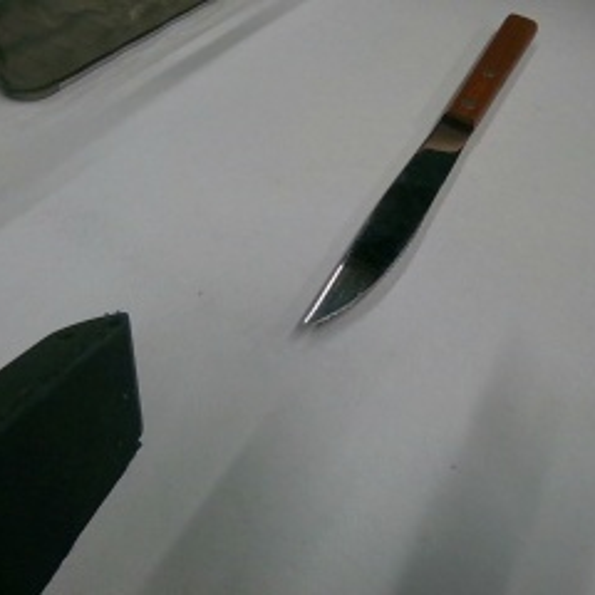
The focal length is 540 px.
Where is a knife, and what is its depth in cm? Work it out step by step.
Pixel: (397, 216)
Edges: (406, 164), (439, 186)
Apparent size = √((439 - 406)² + (186 - 164)²) = 40 px
Real size ≈ 1.4 cm
Distance from the camera = focal length × real size / apparent size = 540 × 1.4 / 40 = 18.9 cm
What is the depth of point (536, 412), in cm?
14.1
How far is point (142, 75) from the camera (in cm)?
20.6
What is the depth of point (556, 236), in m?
0.182
